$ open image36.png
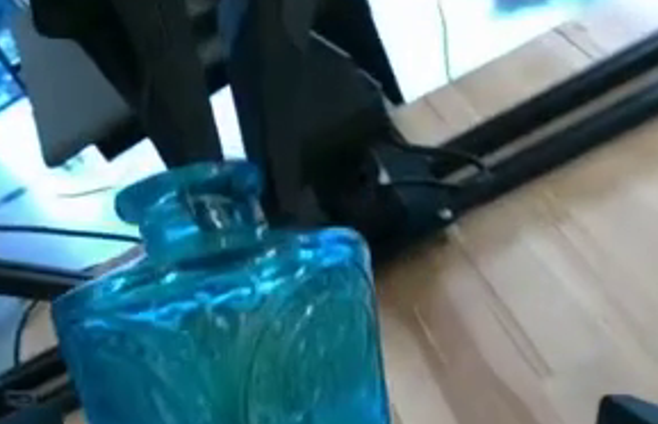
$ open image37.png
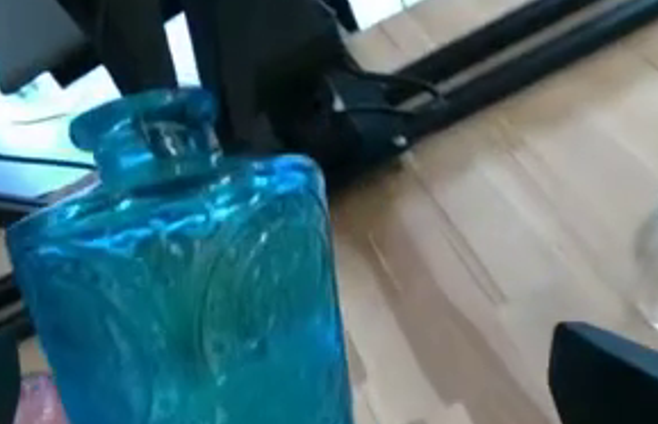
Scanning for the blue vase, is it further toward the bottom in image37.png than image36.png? no
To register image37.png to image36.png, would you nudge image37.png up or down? down
